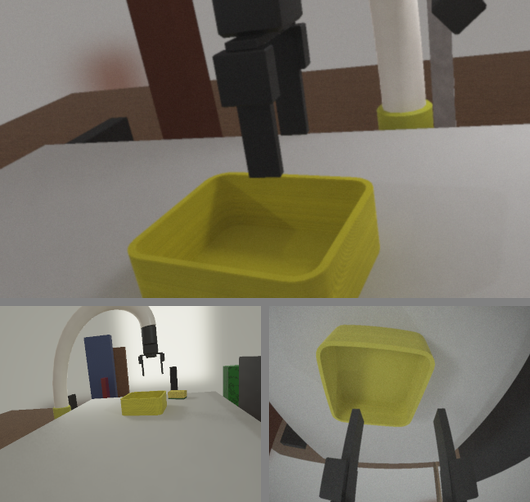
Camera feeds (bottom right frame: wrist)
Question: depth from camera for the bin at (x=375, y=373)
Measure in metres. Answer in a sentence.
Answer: In this image, the depth of the bin at (x=375, y=373) is roughly 0.281 m.

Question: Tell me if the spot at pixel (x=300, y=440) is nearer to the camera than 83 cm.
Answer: nope

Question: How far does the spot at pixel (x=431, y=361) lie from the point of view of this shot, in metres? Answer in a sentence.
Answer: The depth of the spot at pixel (x=431, y=361) is 0.186 m.

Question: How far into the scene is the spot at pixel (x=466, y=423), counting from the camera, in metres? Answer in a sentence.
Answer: In camera coordinates, the spot at pixel (x=466, y=423) has a depth of 0.458 m.

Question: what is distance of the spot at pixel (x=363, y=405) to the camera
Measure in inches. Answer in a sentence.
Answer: The z-distance from the camera to the spot at pixel (x=363, y=405) is 13.0 in.

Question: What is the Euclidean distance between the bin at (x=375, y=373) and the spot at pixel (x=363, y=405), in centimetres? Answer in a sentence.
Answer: Taking depth into account, the bin at (x=375, y=373) and the spot at pixel (x=363, y=405) are 9.1 cm apart.

